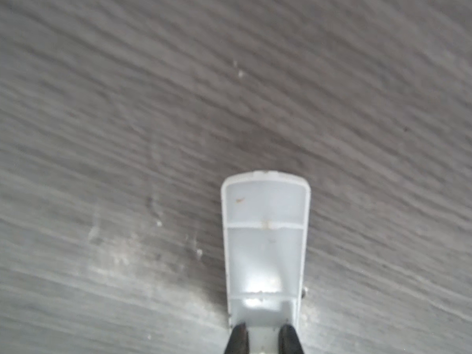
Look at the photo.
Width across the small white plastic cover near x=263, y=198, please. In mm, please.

~25 mm

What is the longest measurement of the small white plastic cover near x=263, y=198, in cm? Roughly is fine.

~6 cm

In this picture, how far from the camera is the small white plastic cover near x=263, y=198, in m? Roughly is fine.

~0.08 m

